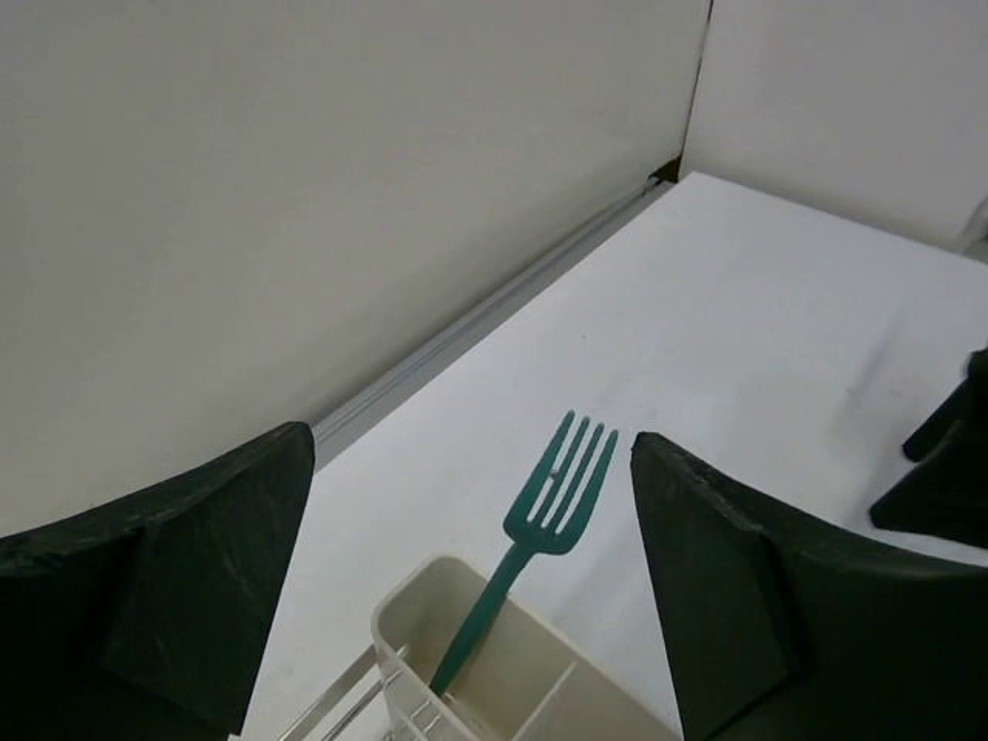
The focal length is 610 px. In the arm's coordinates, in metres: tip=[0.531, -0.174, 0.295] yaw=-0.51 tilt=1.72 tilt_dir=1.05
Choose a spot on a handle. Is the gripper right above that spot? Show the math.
Handle: at (468, 633)
Going straight down, the gripper lands at: (492, 666)
Gap right in the image ≈ -0.008 m
Gap up in the image ≈ 0.007 m
Image right, in the arm's axes = (cos(yaw), sin(yaw)) = (cos(-0.51), sin(-0.51)) = (0.873, -0.488)
Image up, in the arm's axes = (-sin(yaw), cos(yaw)) = (0.488, 0.873)
Move = gap right × image right + gap up × image up = -0.008 × (0.873, -0.488) + 0.007 × (0.488, 0.873) = (-0.004, 0.010) m
New position = tip + move = (0.531, -0.174) + (-0.004, 0.010) = (0.527, -0.164) m
Distance to move = √((-0.004)² + 0.010²) = 0.011 m
Lined up (within 0.02 m)? 0.011 < 0.02, so yes
